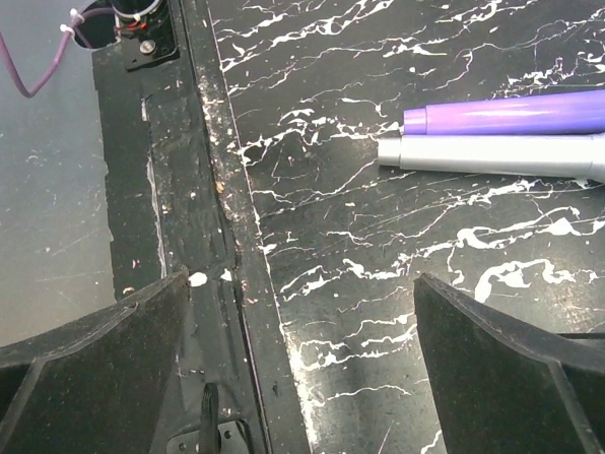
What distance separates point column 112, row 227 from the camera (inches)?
16.3 inches

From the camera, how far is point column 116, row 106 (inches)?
18.6 inches

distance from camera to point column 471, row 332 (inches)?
3.8 inches

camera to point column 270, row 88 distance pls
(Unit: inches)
17.3 inches

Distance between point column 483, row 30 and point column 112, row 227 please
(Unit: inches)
17.4 inches

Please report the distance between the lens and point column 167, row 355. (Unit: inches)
5.1 inches

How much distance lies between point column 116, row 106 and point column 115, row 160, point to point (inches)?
3.0 inches

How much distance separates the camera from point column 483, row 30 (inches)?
16.4 inches

